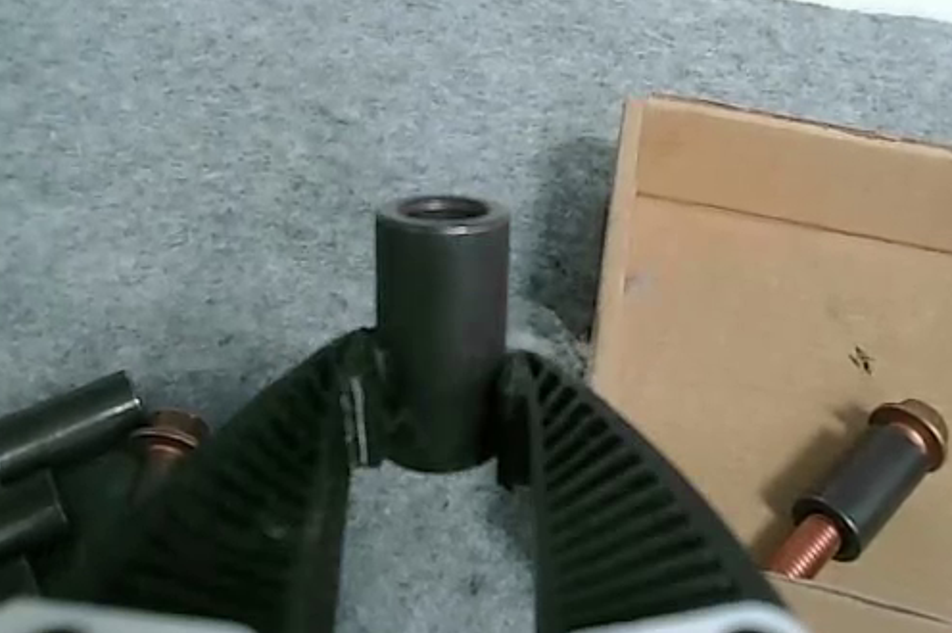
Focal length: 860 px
The true length of the dark sleeve, not its pixel size, is 40mm.
The physical width of the dark sleeve comes out to 18mm.
Of the two, the cardboard box and the dark sleeve, the one nearest the camera is the dark sleeve.
